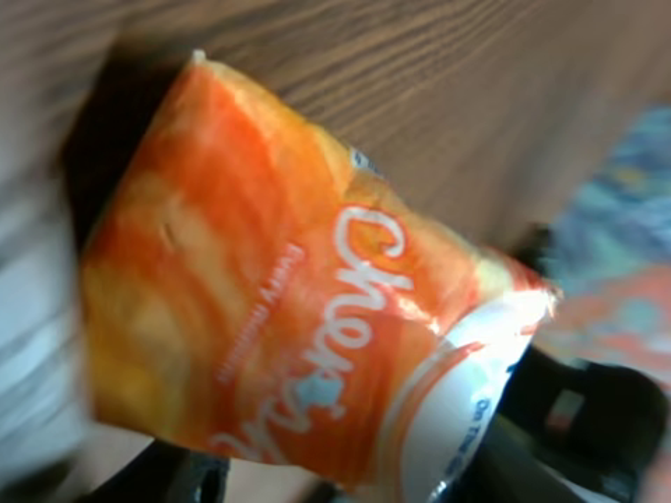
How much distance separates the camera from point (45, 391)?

3.2 inches

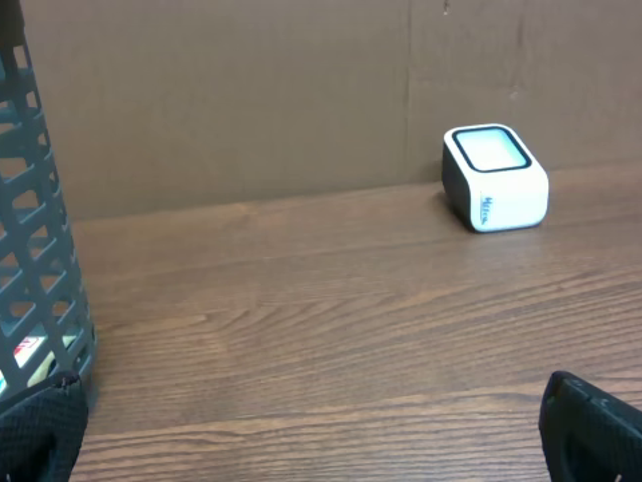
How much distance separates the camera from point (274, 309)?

15.8 inches

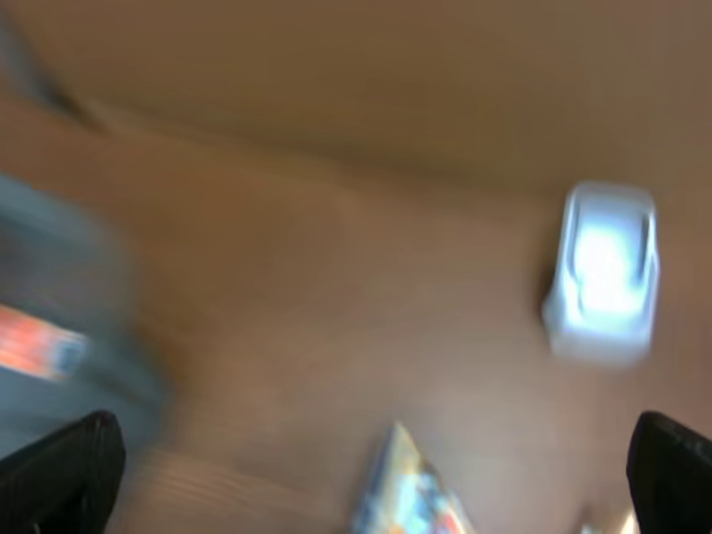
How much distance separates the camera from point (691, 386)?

20.0 inches

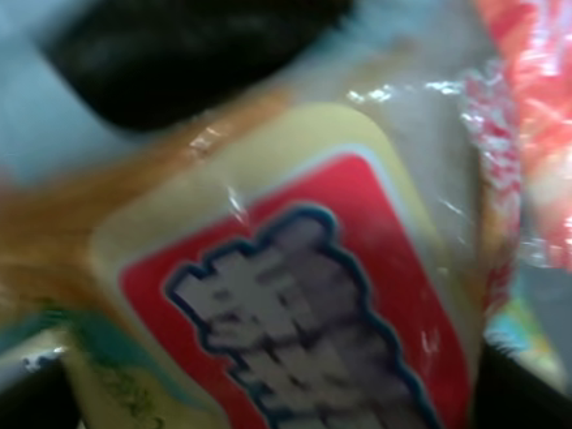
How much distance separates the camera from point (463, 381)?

3.1 inches

